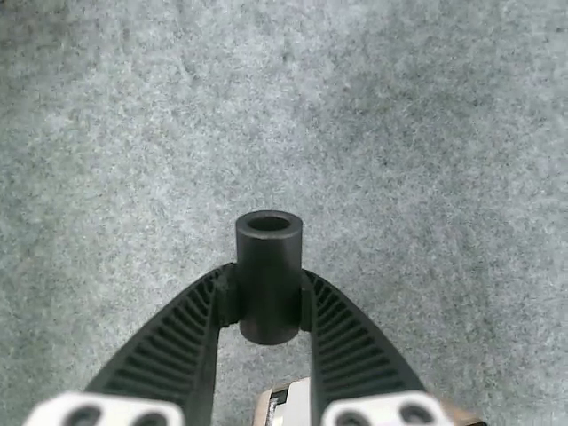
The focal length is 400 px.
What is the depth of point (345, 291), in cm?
23.3
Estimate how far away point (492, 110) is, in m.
0.219
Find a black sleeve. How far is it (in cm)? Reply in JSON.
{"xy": [268, 240], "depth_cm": 11.4}
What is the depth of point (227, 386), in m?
0.244
